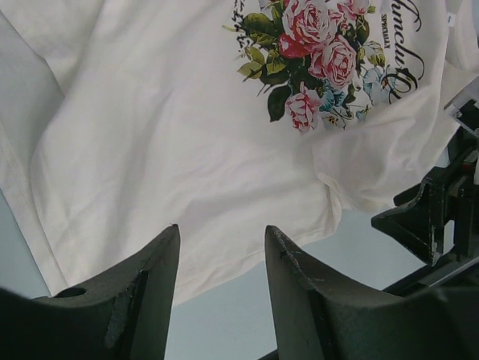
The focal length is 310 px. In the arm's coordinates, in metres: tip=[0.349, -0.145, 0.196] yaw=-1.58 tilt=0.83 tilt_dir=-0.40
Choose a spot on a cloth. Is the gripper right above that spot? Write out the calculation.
Cloth: at (161, 137)
Going straight down, the gripper lands at: (151, 192)
Offset right in the image: about 0.012 m
Offset up in the image: about 0.055 m
Image right, in the arm's axes = (cos(yaw), sin(yaw)) = (cos(-1.58), sin(-1.58)) = (-0.009, -1.000)
Image up, in the arm's axes = (-sin(yaw), cos(yaw)) = (1.000, -0.009)
Move = offset right * image right + offset up * image up = 0.012 * (-0.009, -1.000) + 0.055 * (1.000, -0.009) = (0.055, -0.012) m
Goal = tip + move = (0.349, -0.145) + (0.055, -0.012) = (0.404, -0.157) m
Length of the move = sqrt(0.055^2 + (-0.012)^2) = 0.056 m
Lined up (within 0.02 m)? 0.056 >= 0.02, so no
